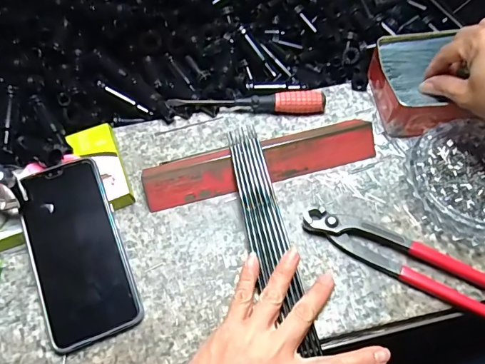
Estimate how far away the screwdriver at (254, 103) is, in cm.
44.4
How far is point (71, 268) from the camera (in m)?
0.351
